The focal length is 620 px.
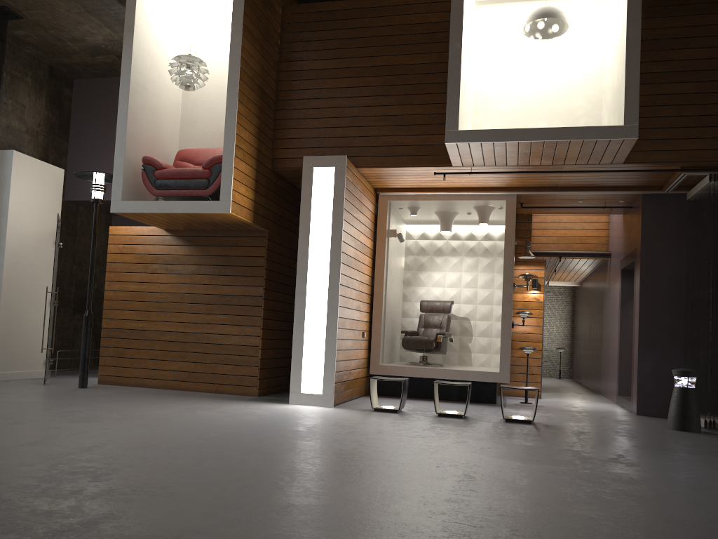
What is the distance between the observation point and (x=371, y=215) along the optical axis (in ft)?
29.9

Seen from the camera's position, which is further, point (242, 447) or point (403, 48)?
point (403, 48)

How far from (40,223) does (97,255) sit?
246 cm

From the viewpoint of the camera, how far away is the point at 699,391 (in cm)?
741

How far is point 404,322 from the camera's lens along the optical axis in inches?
425

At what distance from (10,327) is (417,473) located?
7087mm

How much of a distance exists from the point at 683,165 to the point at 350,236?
4.05 m

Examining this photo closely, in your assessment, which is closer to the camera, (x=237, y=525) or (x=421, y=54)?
(x=237, y=525)

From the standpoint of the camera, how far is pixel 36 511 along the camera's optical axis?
9.18 ft

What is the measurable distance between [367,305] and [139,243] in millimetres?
3355

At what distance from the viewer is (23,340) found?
29.4 ft

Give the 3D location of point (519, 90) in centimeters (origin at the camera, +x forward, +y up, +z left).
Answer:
(847, 287, -219)

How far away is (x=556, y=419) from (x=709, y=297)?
230cm

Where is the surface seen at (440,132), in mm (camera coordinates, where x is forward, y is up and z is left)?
(7892, 2137, -1038)

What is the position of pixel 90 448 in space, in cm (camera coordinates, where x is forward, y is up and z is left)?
(427, -102, 185)

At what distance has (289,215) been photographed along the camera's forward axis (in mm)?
9117

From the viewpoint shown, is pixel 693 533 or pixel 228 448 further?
pixel 228 448

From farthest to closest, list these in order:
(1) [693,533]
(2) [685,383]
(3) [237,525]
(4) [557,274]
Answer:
(4) [557,274], (2) [685,383], (1) [693,533], (3) [237,525]

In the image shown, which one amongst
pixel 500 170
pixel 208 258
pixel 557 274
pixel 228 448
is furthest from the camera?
pixel 557 274

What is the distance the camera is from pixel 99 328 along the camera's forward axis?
11764 millimetres

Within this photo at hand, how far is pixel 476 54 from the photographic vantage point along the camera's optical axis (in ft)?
28.4

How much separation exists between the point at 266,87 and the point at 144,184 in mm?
2033

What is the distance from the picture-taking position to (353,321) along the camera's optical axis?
325 inches
